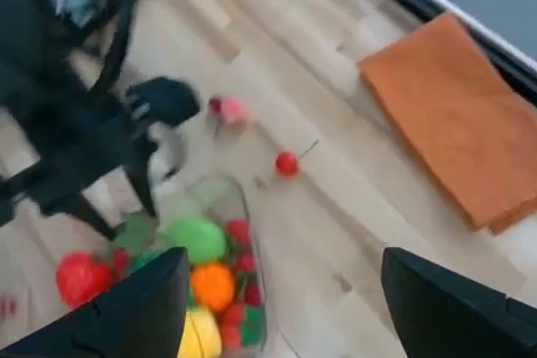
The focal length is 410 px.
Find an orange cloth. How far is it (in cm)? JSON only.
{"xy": [502, 167], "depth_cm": 40.6}
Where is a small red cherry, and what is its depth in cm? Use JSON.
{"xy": [286, 160], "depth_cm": 45.5}
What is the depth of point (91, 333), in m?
0.062
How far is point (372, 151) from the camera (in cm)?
45.6
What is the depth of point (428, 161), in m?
0.423
